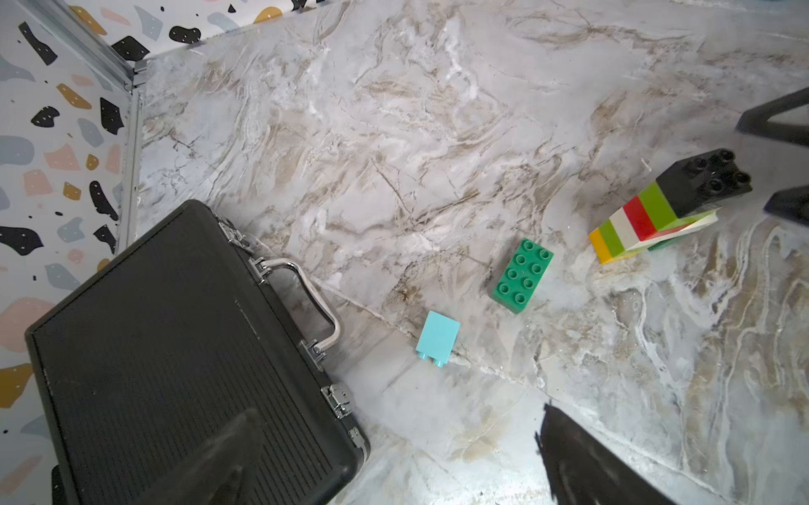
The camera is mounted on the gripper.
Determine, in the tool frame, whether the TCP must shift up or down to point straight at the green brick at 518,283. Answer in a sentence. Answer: In the end effector's frame, pointing straight at the green brick at 518,283 requires the gripper to move down.
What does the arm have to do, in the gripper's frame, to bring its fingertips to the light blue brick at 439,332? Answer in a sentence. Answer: You'd move 0.038 m to the right, 0.090 m down and 0.152 m forward.
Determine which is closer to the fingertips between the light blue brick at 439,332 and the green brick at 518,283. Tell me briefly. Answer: The nearer one: the light blue brick.
